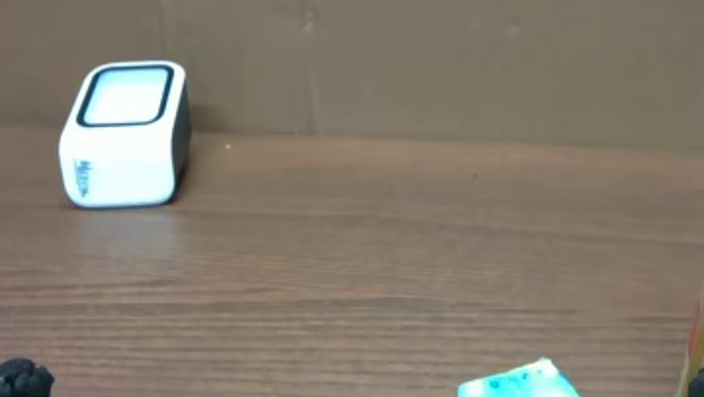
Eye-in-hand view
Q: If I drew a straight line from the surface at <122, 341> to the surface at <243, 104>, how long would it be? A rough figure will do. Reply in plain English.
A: Straight-line distance, the surface at <122, 341> to the surface at <243, 104>: 323 mm.
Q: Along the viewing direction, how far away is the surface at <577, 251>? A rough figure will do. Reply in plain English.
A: Seen from the camera, the surface at <577, 251> lies at a depth of 448 mm.
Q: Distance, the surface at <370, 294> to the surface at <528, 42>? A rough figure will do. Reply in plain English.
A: As the crow flies, the surface at <370, 294> to the surface at <528, 42> is 292 mm.
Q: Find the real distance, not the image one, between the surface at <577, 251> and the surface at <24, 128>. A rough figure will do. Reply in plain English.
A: As the crow flies, the surface at <577, 251> to the surface at <24, 128> is 590 mm.
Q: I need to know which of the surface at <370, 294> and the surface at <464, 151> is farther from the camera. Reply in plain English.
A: Comparing how far the surface at <370, 294> and the surface at <464, 151> are from the camera, the farther is the surface at <464, 151>.
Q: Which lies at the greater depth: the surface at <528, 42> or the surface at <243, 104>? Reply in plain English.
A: Looking at the surface at <528, 42> and the surface at <243, 104>, the one further back is the surface at <243, 104>.
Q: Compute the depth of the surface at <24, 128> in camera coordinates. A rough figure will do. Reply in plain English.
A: The picture puts the surface at <24, 128> at a depth of 705 mm.
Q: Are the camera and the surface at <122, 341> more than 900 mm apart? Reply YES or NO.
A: NO
